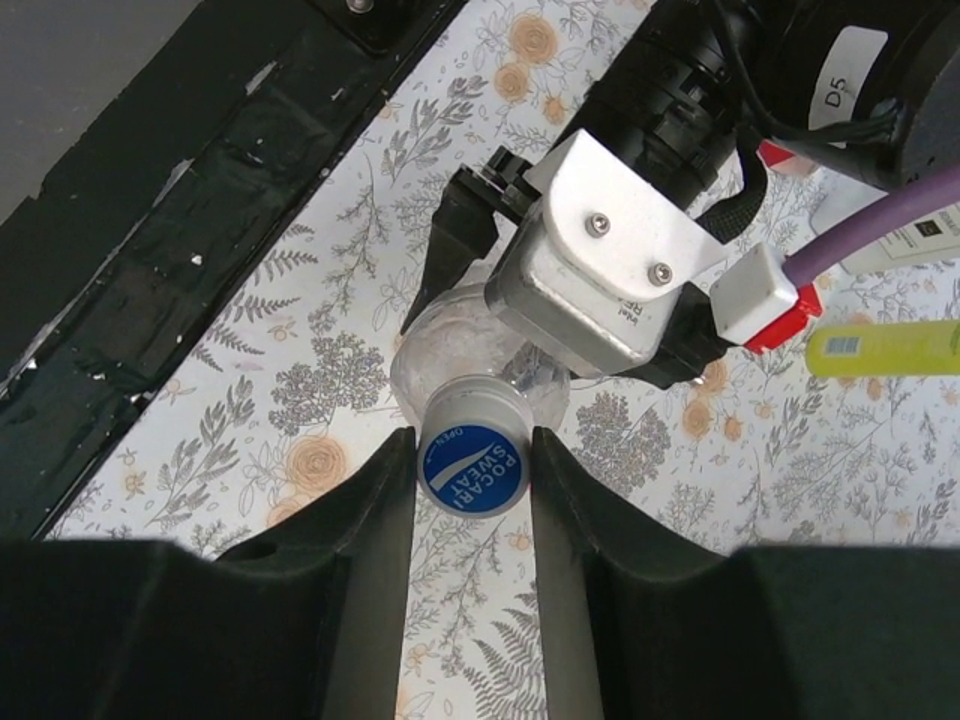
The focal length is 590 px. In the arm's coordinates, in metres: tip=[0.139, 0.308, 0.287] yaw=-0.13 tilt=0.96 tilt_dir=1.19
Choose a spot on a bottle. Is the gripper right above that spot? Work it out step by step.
Bottle: pixel (471, 383)
Where the gripper would land: (475, 442)
Error right in the image: about 0.000 m
Error up in the image: about 0.015 m
Image right, in the arm's axes = (cos(yaw), sin(yaw)) = (cos(-0.13), sin(-0.13)) = (0.992, -0.130)
Image up, in the arm's axes = (-sin(yaw), cos(yaw)) = (0.130, 0.992)
Move = error right * image right + error up * image up = 0.000 * (0.992, -0.130) + 0.015 * (0.130, 0.992) = (0.002, 0.015) m
New position = tip + move = (0.139, 0.308) + (0.002, 0.015) = (0.141, 0.323) m
Length of the move = sqrt(0.002^2 + 0.015^2) = 0.015 m
Lined up (within 0.02 m)? 0.015 < 0.02, so yes
